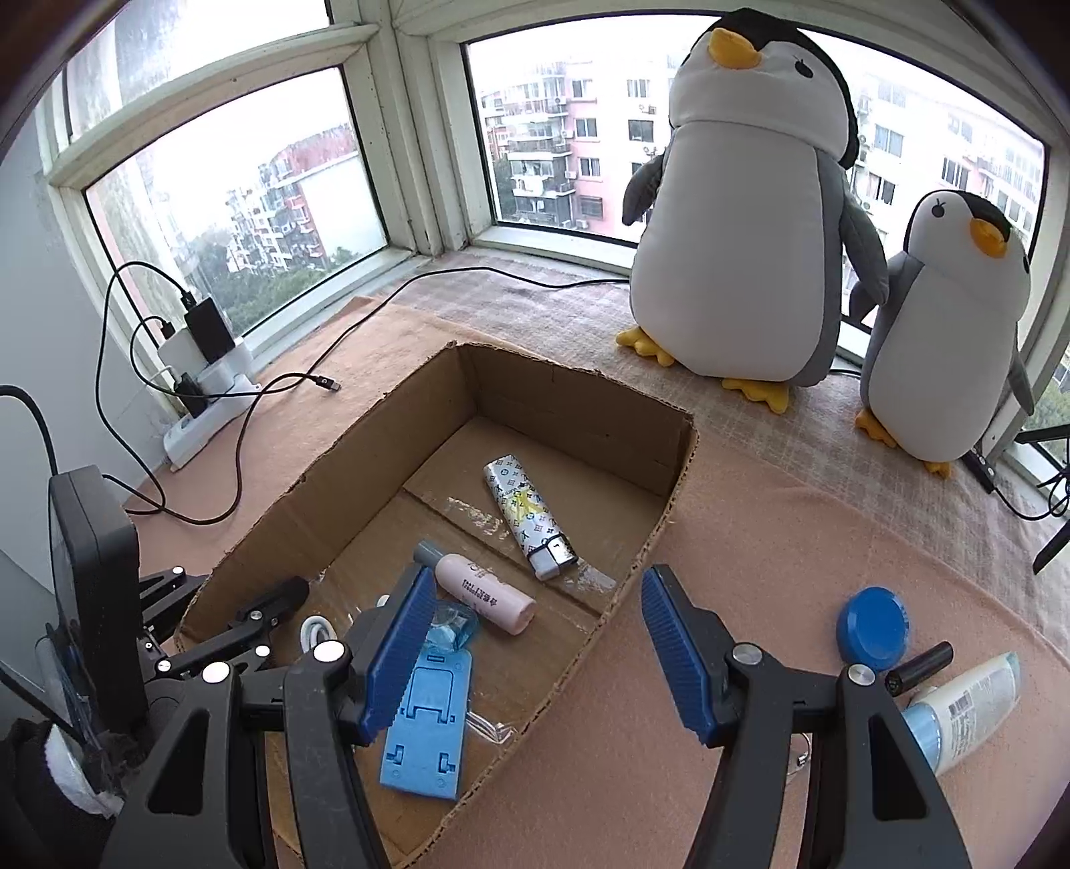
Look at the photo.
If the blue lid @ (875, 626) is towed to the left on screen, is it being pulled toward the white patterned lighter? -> Yes
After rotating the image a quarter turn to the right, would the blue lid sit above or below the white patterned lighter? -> Below
